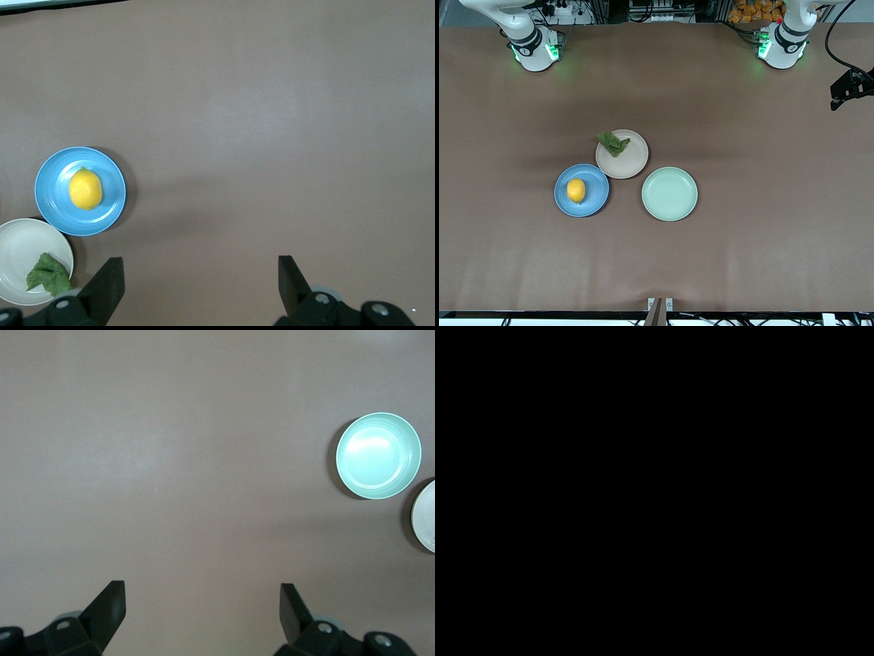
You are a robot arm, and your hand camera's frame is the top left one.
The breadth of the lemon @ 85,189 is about 77 mm.
